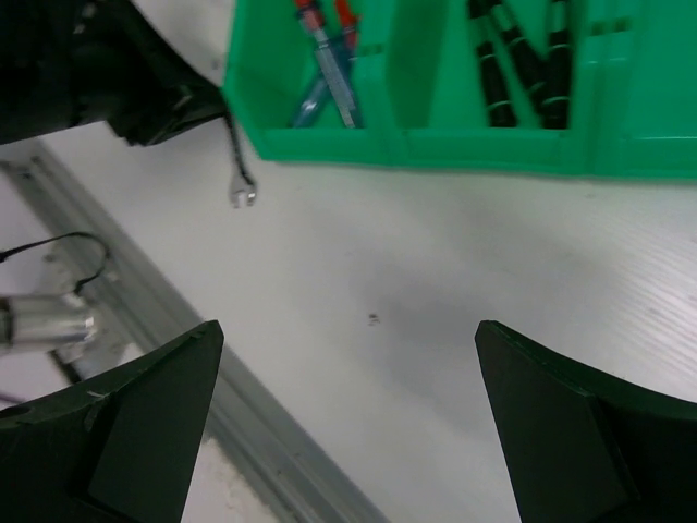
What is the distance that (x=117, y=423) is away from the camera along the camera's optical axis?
0.083 metres

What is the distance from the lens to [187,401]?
11.9 cm

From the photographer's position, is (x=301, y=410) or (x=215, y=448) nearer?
(x=301, y=410)

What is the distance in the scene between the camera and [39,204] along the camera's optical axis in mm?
581

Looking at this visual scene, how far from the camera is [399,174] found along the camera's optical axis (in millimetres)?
320

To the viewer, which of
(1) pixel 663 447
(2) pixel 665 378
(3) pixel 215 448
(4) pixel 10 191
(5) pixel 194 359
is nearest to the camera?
(1) pixel 663 447

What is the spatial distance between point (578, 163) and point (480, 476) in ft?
0.678

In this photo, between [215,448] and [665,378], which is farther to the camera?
[215,448]

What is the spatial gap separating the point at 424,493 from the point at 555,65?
29.1 centimetres

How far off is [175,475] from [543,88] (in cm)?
26.4

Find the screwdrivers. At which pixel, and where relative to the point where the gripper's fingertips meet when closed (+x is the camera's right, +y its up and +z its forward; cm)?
[327,56], offset (-1.7, 17.2, 15.5)

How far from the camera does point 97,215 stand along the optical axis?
512 mm

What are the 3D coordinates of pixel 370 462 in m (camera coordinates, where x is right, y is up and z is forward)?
(0.013, -0.151, 0.324)

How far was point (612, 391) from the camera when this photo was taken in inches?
3.26

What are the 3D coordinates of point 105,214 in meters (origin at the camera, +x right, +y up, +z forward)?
(-0.295, 0.060, 0.504)

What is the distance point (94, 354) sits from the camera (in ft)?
1.591

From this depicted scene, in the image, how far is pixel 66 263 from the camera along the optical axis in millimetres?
526

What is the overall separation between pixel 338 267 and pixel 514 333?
0.741 feet
